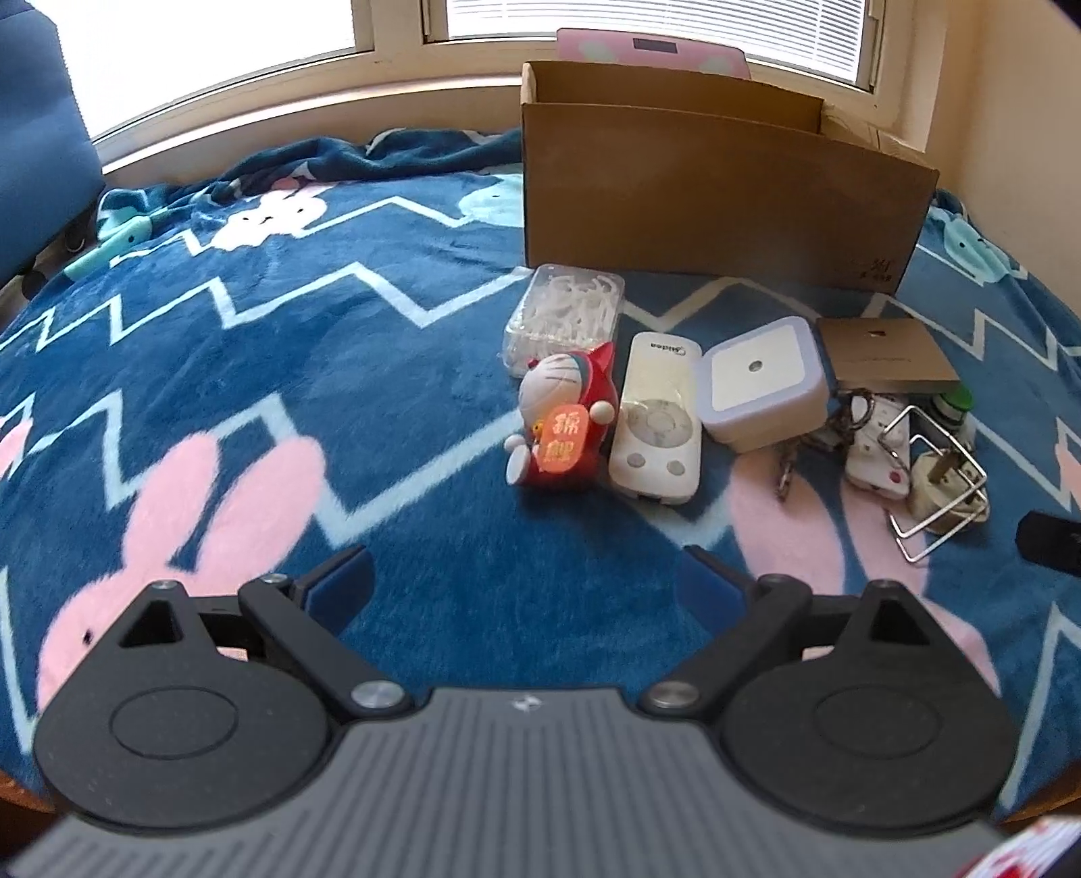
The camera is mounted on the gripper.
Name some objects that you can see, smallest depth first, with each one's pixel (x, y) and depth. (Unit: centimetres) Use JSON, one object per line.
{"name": "white square box", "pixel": [767, 385], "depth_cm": 21.6}
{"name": "red cat figurine", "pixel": [568, 402], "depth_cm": 21.7}
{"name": "white remote control", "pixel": [869, 466], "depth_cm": 21.8}
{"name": "white remote control", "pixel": [656, 451], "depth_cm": 22.2}
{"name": "small brown cardboard box", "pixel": [902, 356], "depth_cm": 25.2}
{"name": "clear plastic box", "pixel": [562, 308], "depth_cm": 27.6}
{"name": "large brown cardboard box", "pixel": [627, 167], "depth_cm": 29.7}
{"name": "pink box", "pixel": [598, 46], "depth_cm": 51.0}

